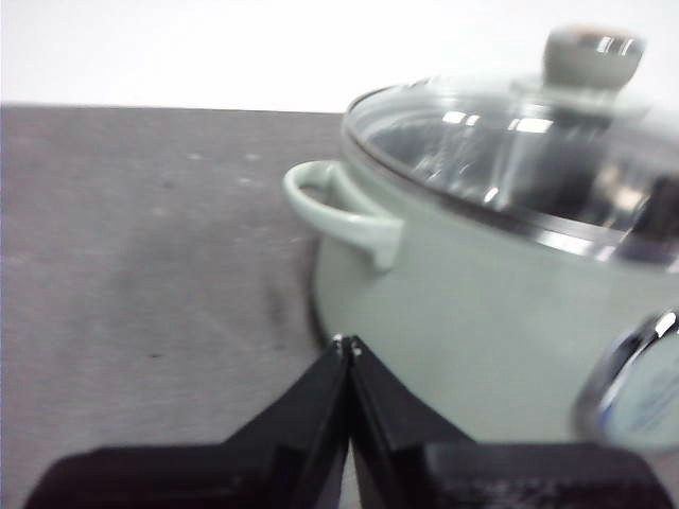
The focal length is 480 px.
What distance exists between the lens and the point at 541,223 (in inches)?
7.00

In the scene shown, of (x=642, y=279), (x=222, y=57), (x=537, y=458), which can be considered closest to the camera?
(x=537, y=458)

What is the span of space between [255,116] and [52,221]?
1.185 feet

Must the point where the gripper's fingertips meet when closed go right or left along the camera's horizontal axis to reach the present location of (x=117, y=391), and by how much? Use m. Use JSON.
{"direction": "left", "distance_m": 0.124}

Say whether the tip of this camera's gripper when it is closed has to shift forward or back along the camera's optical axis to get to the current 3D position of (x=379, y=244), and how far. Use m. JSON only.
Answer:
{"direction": "forward", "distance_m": 0.078}

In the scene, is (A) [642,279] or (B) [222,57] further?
(B) [222,57]

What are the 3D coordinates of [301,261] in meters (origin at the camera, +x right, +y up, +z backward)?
(-0.037, -0.005, -0.393)

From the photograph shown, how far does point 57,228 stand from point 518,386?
366 millimetres

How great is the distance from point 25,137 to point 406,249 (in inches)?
20.62

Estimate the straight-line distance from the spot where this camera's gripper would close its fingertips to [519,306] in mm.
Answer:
90

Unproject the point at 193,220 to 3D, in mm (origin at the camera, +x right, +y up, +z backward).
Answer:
(-136, 31, -428)

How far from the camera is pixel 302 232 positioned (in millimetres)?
431

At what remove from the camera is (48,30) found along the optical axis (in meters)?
0.606

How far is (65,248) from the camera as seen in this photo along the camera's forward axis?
368 mm

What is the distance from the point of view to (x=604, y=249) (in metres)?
0.170

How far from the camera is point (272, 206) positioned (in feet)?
1.531

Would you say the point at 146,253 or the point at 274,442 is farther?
the point at 146,253

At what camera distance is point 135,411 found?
25.2 cm

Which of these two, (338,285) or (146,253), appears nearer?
(338,285)

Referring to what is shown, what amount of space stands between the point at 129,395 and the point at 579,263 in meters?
0.231

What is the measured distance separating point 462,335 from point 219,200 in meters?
0.322

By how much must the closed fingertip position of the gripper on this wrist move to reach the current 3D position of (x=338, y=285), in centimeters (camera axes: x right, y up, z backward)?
(-0.5, 1.0, -12.8)

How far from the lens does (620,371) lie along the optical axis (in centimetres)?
19.5

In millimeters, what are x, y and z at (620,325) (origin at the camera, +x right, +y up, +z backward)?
(104, -27, -185)

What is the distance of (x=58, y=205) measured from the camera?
0.422 metres

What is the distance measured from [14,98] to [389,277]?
65.1cm

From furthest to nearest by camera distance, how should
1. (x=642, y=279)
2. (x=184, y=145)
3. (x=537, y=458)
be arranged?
(x=184, y=145) → (x=642, y=279) → (x=537, y=458)
